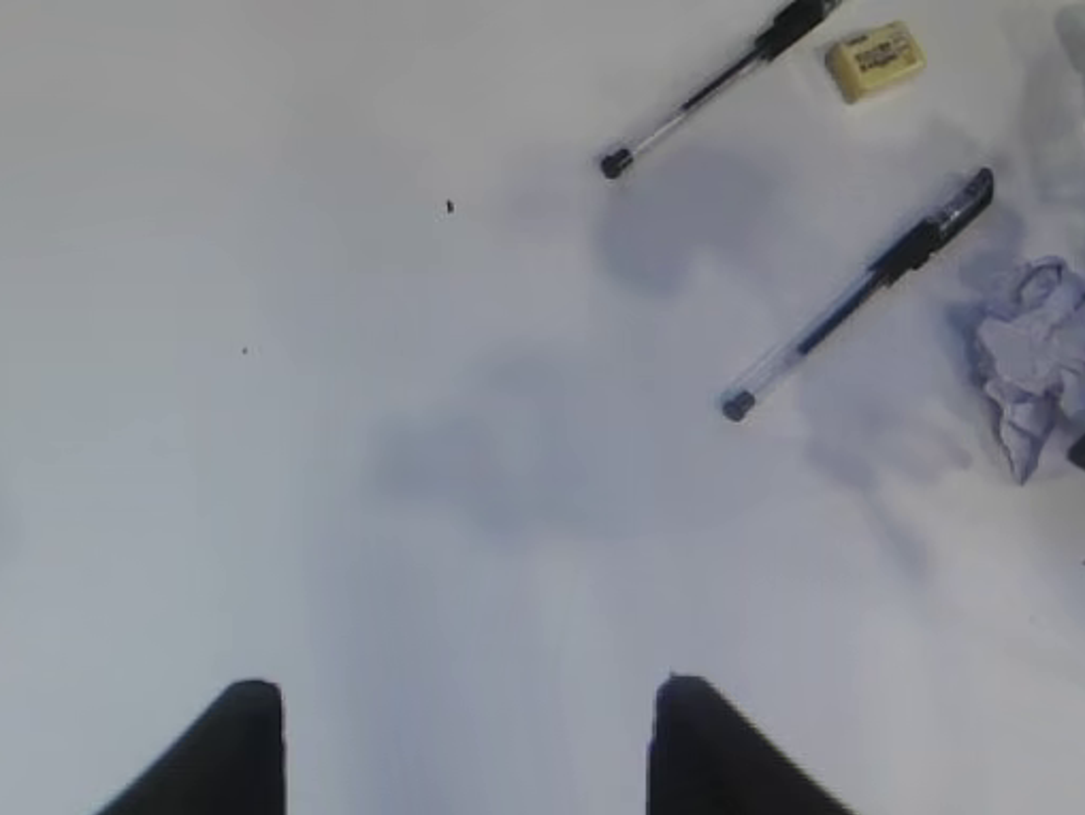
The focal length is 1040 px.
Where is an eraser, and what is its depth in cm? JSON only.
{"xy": [879, 60], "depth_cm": 40.6}
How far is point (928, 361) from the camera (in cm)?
39.7
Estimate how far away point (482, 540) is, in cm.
34.8
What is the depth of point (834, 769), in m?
0.36
